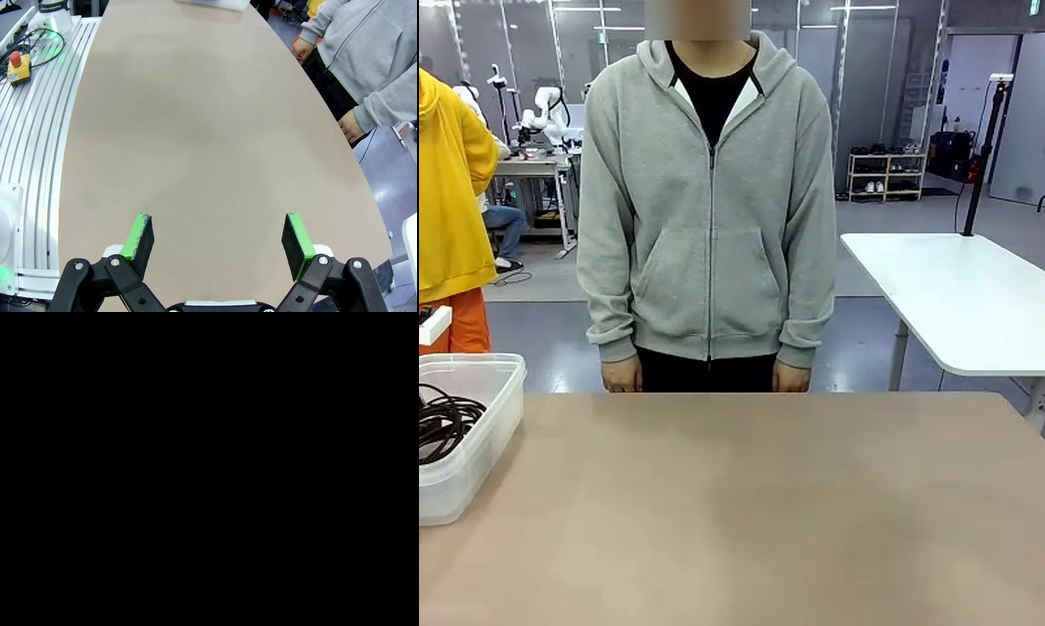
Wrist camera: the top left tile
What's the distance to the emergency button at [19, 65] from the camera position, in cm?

~50.9 cm

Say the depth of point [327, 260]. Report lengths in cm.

~8.7 cm

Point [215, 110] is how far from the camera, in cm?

~44.9 cm

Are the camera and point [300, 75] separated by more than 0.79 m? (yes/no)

no

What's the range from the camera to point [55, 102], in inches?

~21.5 in

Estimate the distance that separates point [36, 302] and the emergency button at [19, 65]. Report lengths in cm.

~64.7 cm

